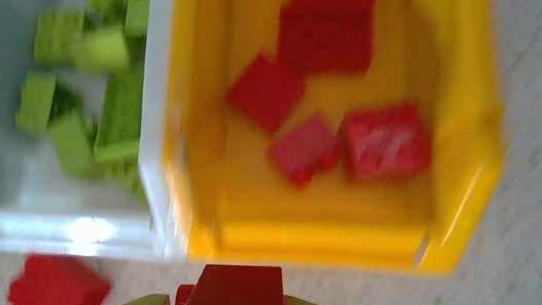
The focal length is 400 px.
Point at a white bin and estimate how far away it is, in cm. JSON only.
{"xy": [0, 180], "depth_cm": 22.2}
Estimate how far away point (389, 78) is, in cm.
21.9
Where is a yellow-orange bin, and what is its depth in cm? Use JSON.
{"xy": [456, 67], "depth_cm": 15.1}
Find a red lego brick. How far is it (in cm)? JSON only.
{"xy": [56, 292], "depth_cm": 20.8}
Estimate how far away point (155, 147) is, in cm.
15.9
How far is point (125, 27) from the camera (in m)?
0.222
